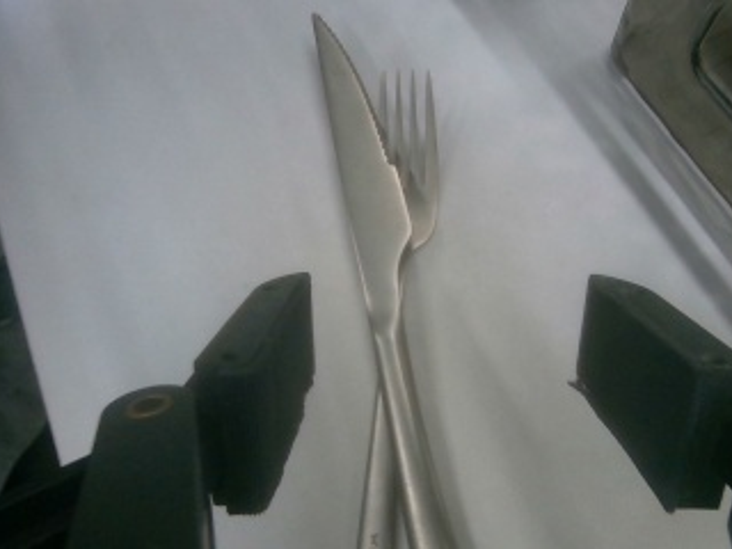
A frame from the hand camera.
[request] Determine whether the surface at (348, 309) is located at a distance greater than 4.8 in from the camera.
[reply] yes
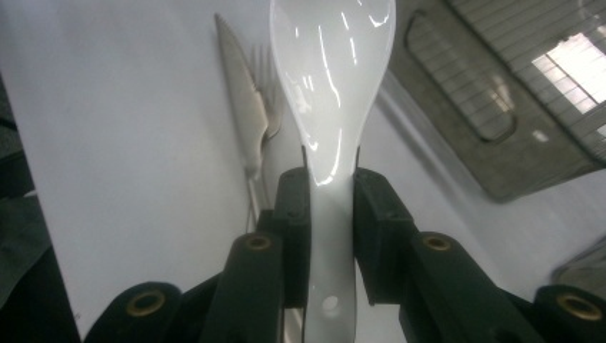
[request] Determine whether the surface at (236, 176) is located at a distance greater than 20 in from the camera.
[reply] no
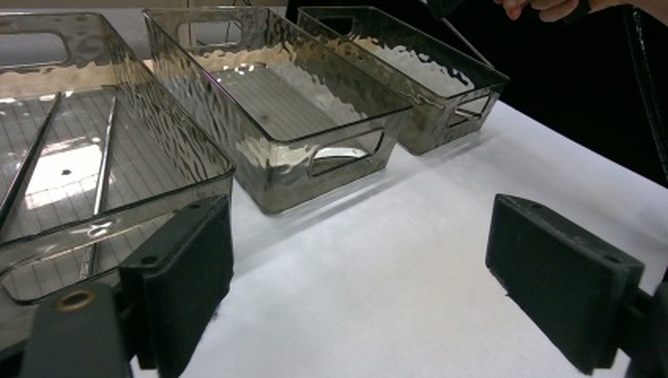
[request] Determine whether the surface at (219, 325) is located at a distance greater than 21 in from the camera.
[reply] no
